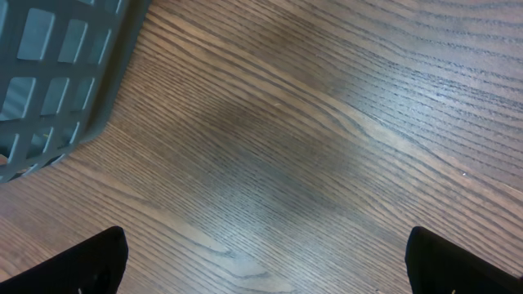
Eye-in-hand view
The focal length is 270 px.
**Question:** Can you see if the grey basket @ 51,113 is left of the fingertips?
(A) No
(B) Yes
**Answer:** (B) Yes

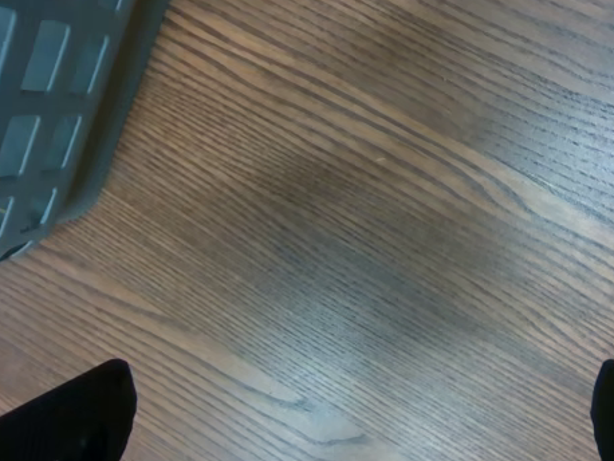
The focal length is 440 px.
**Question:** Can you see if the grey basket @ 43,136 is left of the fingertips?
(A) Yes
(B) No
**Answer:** (A) Yes

